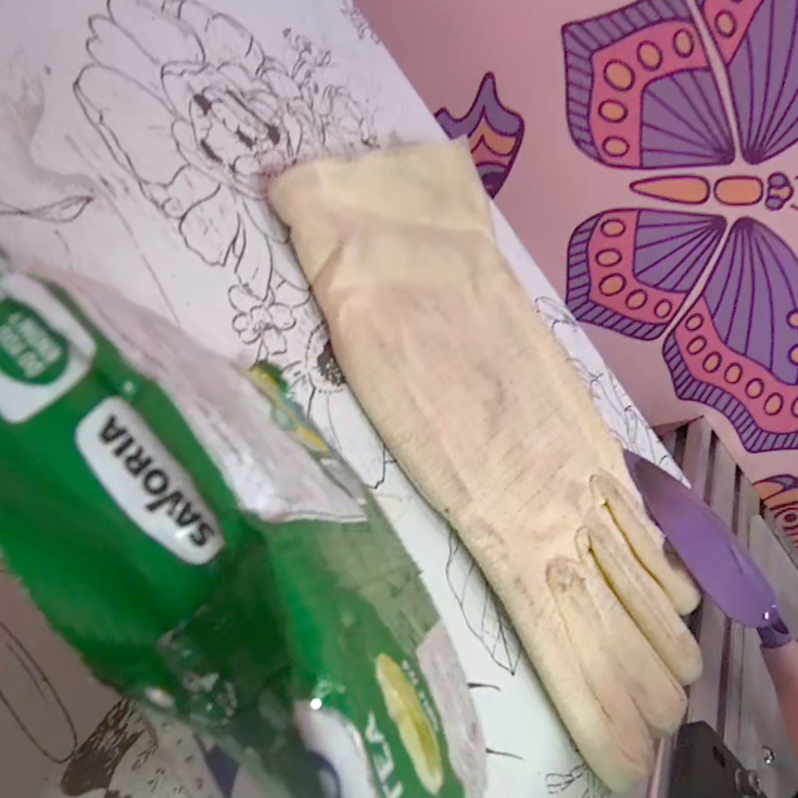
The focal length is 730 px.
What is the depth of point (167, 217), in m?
0.222
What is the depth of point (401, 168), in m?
0.283
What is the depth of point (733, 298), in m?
0.417
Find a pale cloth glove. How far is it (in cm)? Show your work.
Position in the image: (473, 397)
Opposite edges: (352, 158), (654, 741)
Size in the image = sqrt((654 - 352)**2 + (741 - 158)**2) = 657 px
Actual size ~ 23.4 cm
Distance = focal length * actual size / size in the image = 730 * 23.4 / 657 = 26.0 cm
